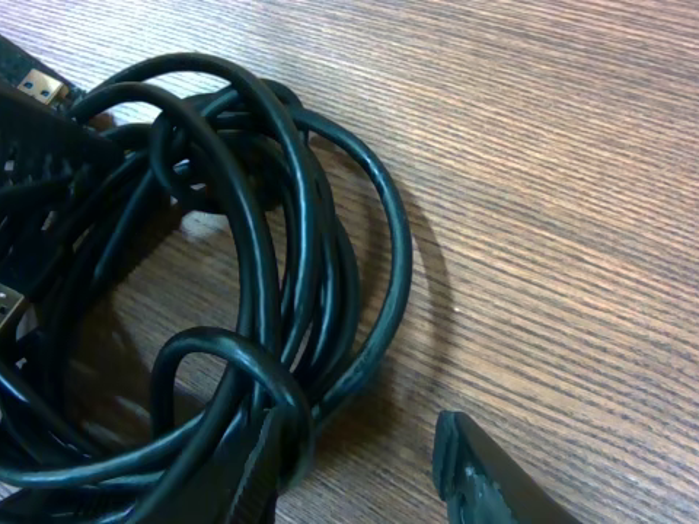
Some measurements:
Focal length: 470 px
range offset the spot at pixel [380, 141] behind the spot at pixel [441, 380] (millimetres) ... 26
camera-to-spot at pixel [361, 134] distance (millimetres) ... 156
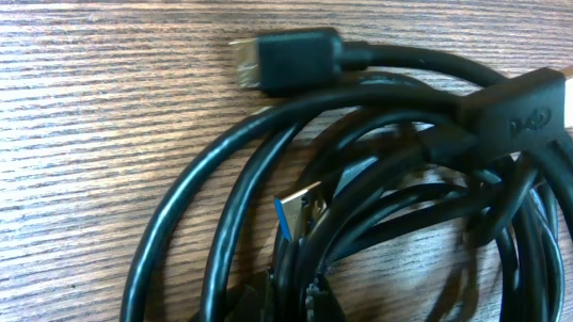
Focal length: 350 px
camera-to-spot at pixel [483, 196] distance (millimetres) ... 94
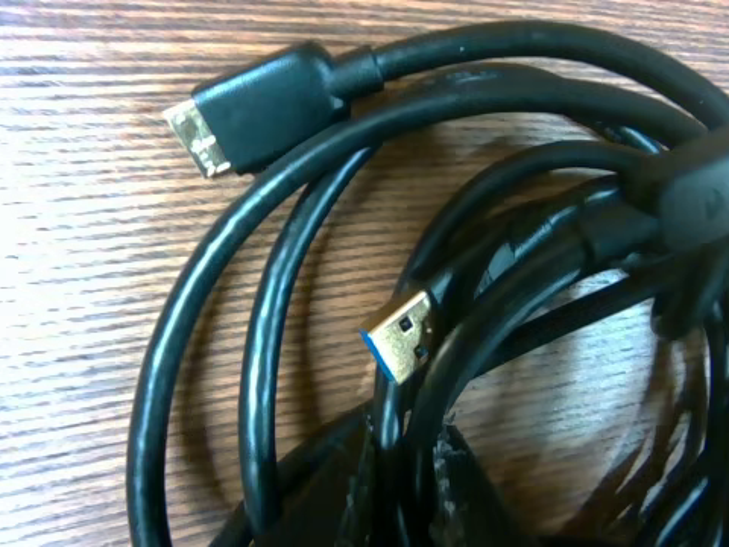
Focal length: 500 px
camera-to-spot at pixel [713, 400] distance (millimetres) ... 115
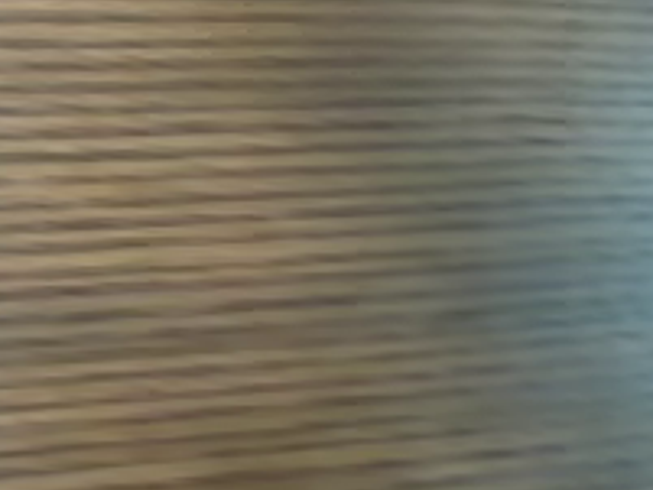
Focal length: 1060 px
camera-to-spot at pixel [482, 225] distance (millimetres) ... 119
